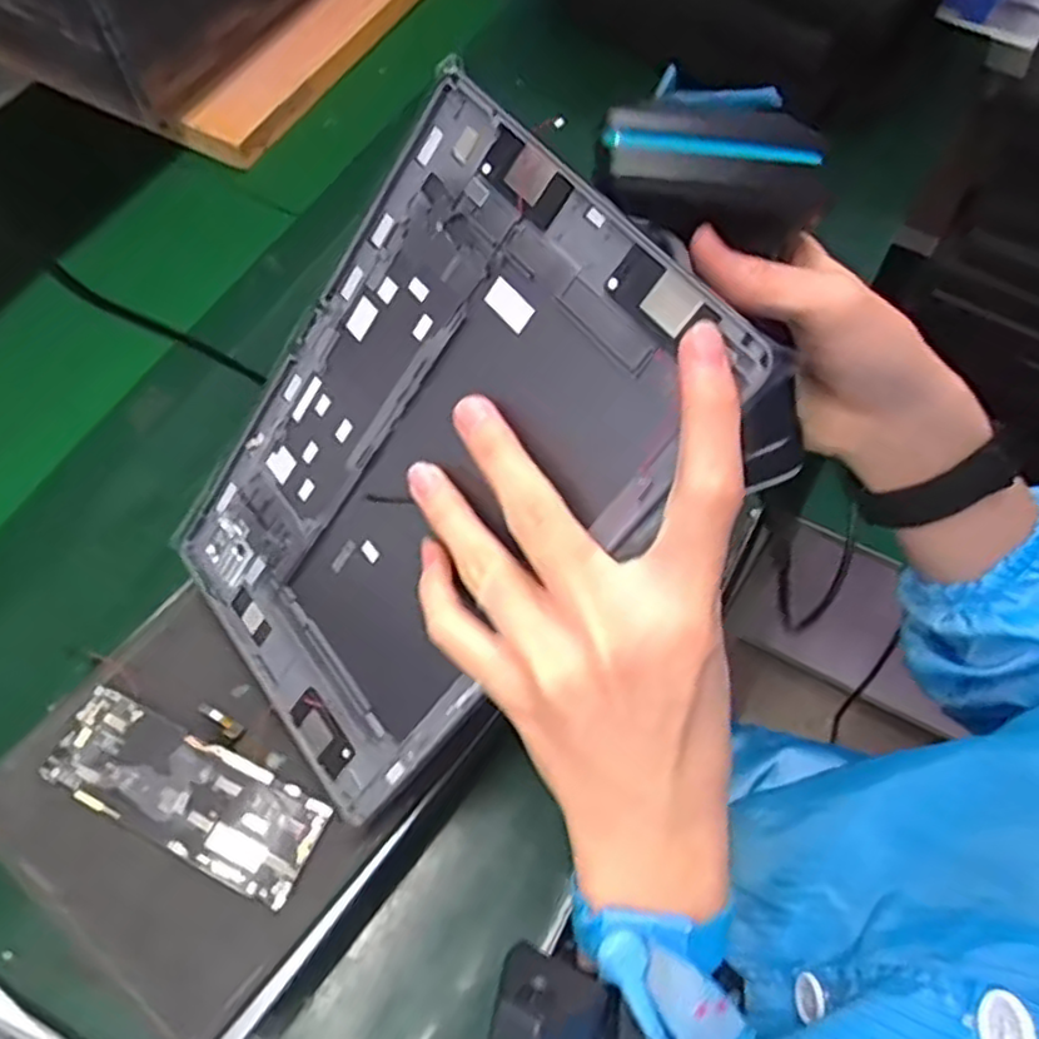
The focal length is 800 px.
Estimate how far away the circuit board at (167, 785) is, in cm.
34.9
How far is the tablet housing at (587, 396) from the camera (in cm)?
31.7
